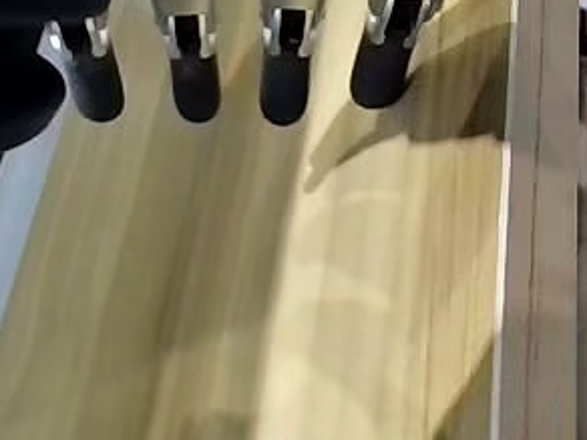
**How far is the spot at pixel (567, 99) from where the picture was taken (cm)? Round it.**
14 cm

**Distance from camera: which is greater, the spot at pixel (409, 17) or the spot at pixel (33, 29)?**
the spot at pixel (409, 17)

**How far does the spot at pixel (531, 414) sit from the spot at pixel (567, 99) (cm)? Round it.**
7 cm

**depth of the spot at pixel (531, 414)
(Unit: cm) Round it.**
12 cm

